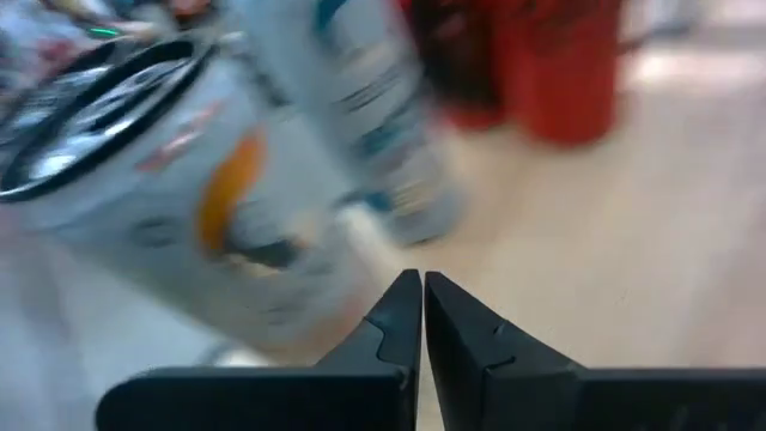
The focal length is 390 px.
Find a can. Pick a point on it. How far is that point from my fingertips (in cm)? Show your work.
Where the fingertips would meet: pixel (422, 287), depth ≈ 11.0 cm
Can: pixel (330, 46), depth ≈ 13.5 cm
Ahead = object depth − fingertip depth = 13.5 − 11.0 = 2.5 cm
Right of the fingertips ≈ -3.0 cm
Down from the fingertips ≈ -8.0 cm
Distance = √(ahead² + right² + down²) = √(2.5² + (-3.0)² + (-8.0)²) = 8.9 cm
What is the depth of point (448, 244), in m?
0.217
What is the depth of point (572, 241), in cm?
18.9
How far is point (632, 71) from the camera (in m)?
0.238
